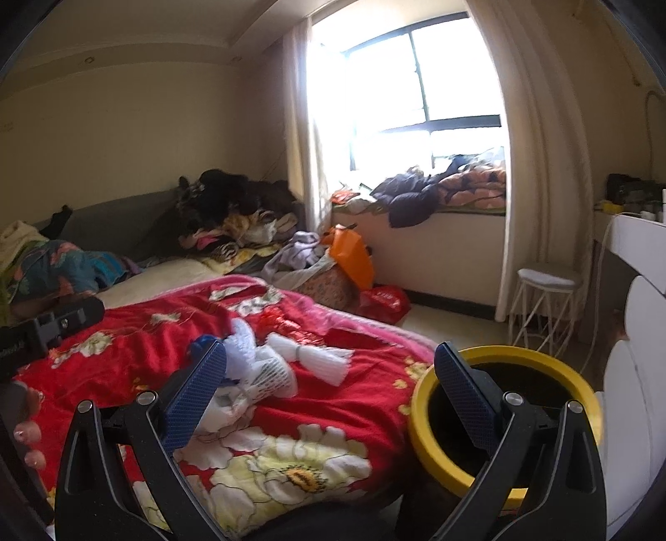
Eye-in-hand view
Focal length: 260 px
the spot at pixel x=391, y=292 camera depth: 1.705 m
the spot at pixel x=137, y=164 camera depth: 1.741 m
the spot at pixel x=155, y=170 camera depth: 1.888 m
